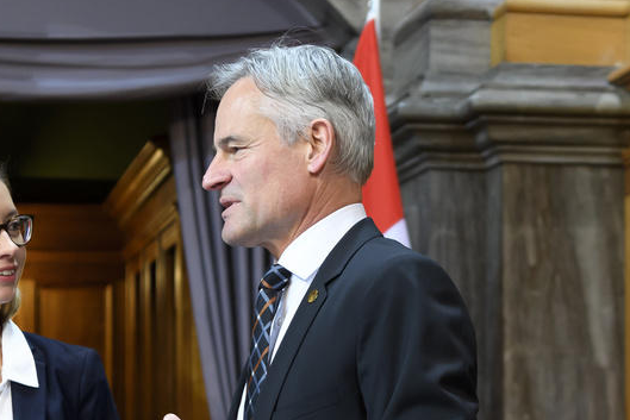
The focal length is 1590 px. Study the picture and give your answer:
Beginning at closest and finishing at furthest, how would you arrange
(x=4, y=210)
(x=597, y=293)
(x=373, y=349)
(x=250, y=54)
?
(x=373, y=349), (x=250, y=54), (x=4, y=210), (x=597, y=293)

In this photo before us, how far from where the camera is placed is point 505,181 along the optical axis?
4462 millimetres

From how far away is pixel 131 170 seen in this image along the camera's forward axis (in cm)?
835

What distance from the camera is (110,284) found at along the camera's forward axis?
10012mm

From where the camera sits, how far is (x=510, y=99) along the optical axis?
443cm

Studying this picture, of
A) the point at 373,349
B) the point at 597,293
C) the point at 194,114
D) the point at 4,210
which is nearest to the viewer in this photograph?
the point at 373,349

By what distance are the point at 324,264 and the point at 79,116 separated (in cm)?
666

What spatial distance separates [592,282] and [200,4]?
1565 mm

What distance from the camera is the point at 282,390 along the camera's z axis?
5.90 feet

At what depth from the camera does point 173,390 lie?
7.87 metres

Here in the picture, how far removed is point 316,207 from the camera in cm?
192

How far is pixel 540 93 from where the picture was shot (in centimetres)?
444

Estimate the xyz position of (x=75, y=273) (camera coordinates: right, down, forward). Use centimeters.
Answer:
(-150, 39, 992)

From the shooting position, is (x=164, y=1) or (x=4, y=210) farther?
(x=164, y=1)

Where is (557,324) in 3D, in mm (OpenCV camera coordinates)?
(681, 321, 4457)

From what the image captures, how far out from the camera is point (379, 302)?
1.74m

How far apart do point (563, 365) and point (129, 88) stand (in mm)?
1623

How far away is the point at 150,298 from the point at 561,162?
4480mm

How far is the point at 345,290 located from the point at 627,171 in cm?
284

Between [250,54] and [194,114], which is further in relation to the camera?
[194,114]

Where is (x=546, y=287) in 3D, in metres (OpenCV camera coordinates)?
(0.65, 0.22, 4.45)

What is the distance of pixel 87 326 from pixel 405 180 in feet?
18.5

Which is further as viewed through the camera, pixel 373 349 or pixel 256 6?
pixel 256 6
